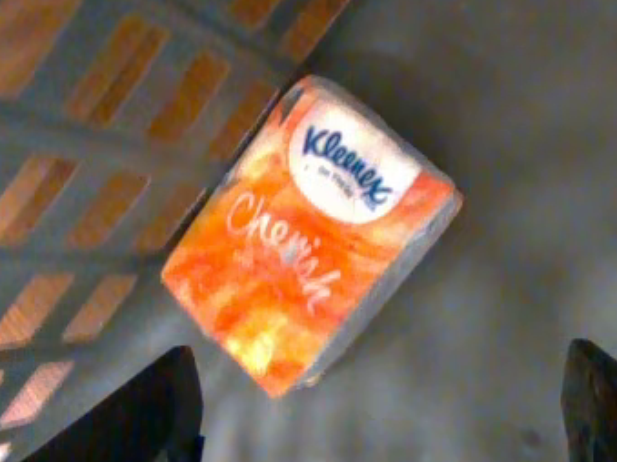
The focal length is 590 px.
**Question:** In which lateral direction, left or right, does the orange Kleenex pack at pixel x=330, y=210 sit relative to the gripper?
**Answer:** left

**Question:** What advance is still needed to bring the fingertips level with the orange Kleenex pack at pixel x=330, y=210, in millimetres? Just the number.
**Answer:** 69

